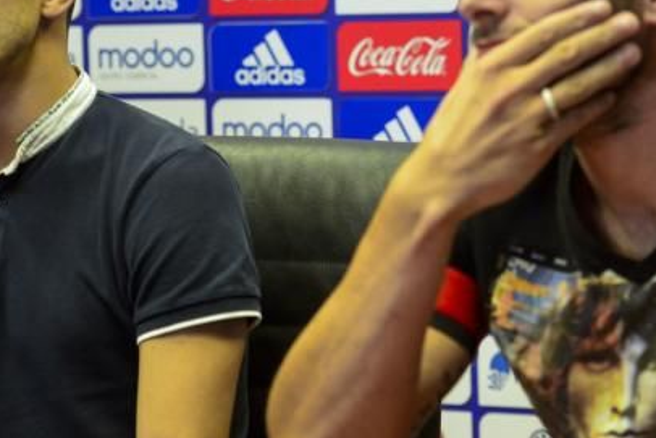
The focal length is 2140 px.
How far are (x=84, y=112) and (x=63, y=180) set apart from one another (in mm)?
108

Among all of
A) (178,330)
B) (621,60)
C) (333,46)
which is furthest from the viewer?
(333,46)

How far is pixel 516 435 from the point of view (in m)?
4.20

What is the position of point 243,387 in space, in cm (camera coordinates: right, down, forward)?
(-11, 21, 266)

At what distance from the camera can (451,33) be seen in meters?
4.27

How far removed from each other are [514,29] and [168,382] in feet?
2.35

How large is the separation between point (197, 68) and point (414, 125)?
508 mm

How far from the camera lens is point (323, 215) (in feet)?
8.58

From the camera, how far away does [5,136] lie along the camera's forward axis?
2.71 metres

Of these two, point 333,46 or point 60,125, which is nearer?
point 60,125

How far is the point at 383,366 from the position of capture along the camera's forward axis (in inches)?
77.5

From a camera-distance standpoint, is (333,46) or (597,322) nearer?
(597,322)

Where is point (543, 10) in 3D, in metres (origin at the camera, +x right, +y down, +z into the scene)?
(0.20, -0.19, 1.97)

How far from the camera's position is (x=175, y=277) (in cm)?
252

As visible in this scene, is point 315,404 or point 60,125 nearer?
point 315,404

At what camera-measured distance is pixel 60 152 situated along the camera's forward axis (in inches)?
105

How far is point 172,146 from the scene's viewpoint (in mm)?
2620

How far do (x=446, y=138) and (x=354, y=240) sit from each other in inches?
25.0

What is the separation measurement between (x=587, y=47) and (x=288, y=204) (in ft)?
2.54

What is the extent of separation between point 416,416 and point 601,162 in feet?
0.98

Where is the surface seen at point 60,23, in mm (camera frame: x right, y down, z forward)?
(-357, -261, 2833)

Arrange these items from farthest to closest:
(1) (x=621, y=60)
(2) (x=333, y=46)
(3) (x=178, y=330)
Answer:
(2) (x=333, y=46)
(3) (x=178, y=330)
(1) (x=621, y=60)

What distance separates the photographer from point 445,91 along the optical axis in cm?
427
